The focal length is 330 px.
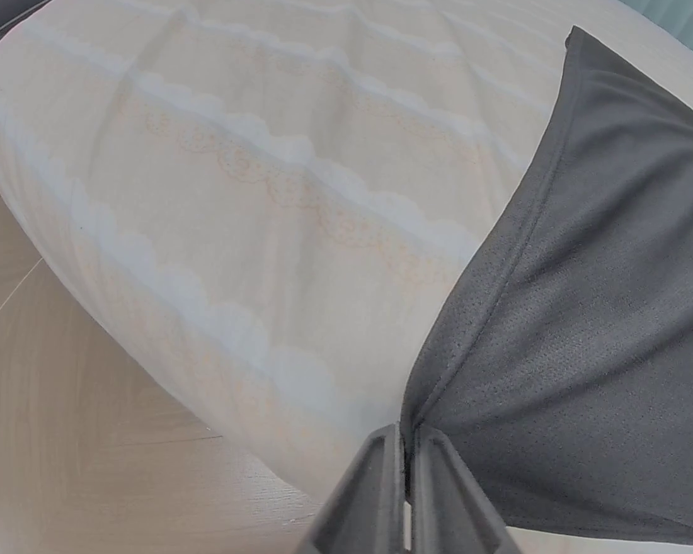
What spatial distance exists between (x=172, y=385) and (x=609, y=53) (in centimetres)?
45.5

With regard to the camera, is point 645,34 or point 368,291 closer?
point 368,291

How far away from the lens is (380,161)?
0.147 metres

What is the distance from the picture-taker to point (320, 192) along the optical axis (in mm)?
136

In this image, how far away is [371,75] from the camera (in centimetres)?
18.0

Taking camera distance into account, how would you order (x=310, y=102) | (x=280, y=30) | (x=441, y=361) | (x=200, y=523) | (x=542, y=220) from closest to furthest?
(x=441, y=361) → (x=542, y=220) → (x=310, y=102) → (x=280, y=30) → (x=200, y=523)

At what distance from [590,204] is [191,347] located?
0.190 meters

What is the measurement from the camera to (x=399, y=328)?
0.113 m

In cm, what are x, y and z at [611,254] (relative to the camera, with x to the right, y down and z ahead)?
(12.5, -1.0, 12.4)

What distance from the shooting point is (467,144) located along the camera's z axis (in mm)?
158

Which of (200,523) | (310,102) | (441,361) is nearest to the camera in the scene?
(441,361)

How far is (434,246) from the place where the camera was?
129 mm

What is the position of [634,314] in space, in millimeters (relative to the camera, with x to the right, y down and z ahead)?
(127, 18, 111)

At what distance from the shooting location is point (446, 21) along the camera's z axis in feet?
0.765

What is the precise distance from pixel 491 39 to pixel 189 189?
0.904 feet

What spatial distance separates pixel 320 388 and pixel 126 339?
9.9 cm

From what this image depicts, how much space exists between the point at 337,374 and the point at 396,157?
0.102m

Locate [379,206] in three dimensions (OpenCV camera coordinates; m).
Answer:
(0.013, -0.029, 0.135)

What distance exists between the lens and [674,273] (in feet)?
0.390

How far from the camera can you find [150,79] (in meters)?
0.167

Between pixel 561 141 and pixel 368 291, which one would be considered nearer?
pixel 368 291

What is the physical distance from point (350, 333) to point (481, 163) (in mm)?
110

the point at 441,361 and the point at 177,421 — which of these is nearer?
the point at 441,361
